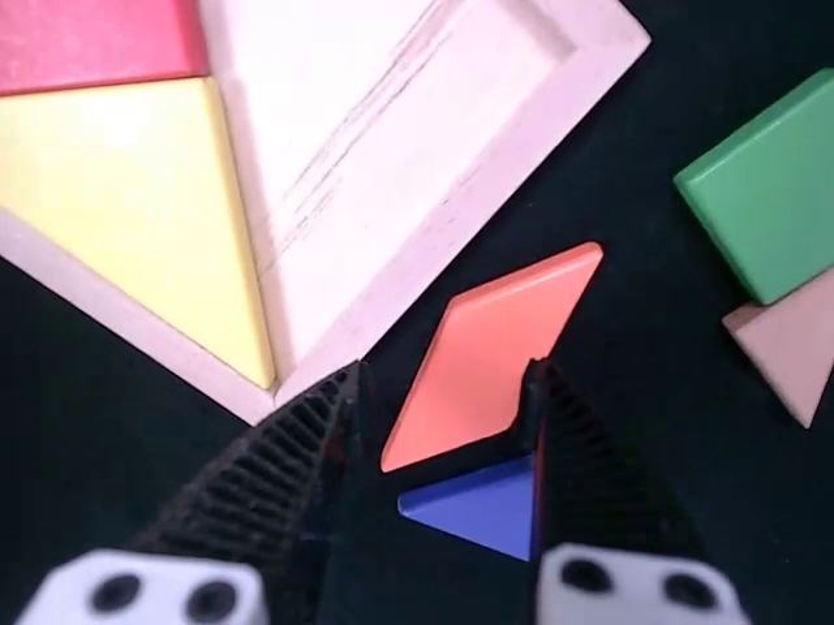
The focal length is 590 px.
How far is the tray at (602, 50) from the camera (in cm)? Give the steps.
Physical span ≈ 6.9 cm
Opposite edges: (203, 26), (449, 261)
Span in pixels = sqrt((449 - 203)^2 + (261 - 26)^2) = 340 px
Depth = focal length * physical span / span in pixels = 590 * 6.9 / 340 = 12.0 cm
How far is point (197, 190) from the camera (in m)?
0.125
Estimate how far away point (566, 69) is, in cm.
12.0
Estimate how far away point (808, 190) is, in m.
0.121
